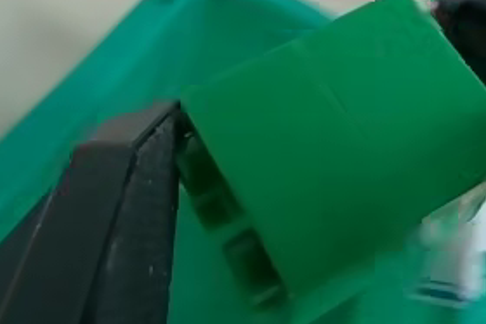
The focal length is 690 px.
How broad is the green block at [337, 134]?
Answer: The green block at [337, 134]: about 4.0 centimeters.
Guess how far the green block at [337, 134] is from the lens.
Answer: Roughly 9.9 centimeters.
